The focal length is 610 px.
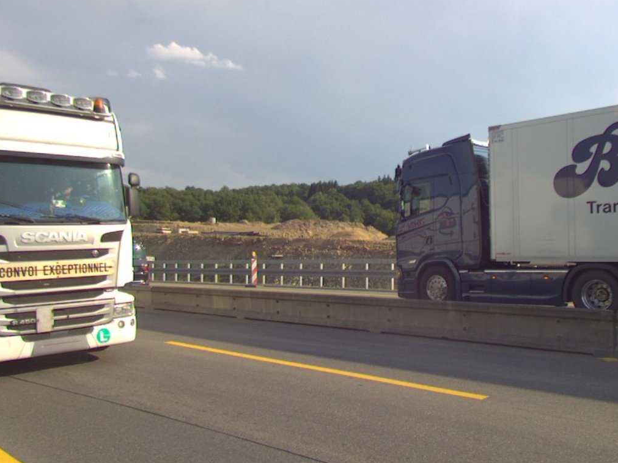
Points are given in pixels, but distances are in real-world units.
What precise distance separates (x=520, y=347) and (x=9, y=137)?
734 centimetres

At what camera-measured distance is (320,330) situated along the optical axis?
36.9 feet

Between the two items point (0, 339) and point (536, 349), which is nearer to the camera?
point (0, 339)

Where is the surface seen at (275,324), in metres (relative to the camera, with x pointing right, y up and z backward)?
(-0.65, -1.82, -12.28)

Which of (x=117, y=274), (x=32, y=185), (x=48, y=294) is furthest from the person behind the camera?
(x=32, y=185)

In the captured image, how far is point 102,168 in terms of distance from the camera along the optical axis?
28.9 feet

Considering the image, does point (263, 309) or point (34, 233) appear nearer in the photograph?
point (34, 233)

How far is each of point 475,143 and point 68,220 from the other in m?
8.83

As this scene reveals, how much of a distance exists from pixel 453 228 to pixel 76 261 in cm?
846

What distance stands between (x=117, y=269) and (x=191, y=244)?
1628 inches

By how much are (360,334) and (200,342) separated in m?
2.70

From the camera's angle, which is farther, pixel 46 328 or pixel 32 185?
pixel 32 185

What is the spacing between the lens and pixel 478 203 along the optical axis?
13.4 m

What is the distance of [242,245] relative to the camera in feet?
146

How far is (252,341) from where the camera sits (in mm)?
10094

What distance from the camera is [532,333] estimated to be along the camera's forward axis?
8.36 metres

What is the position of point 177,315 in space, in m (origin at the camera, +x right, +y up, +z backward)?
(-3.17, -1.99, -14.99)

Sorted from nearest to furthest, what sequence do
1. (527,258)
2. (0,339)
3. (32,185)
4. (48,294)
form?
(0,339) < (48,294) < (32,185) < (527,258)

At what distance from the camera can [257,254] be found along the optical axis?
136 feet

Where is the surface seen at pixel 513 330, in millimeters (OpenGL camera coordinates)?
(2954, -1386, -8596)

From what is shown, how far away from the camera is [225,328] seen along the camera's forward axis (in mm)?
12208

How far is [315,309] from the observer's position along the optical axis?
11643mm

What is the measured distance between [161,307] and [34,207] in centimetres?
778
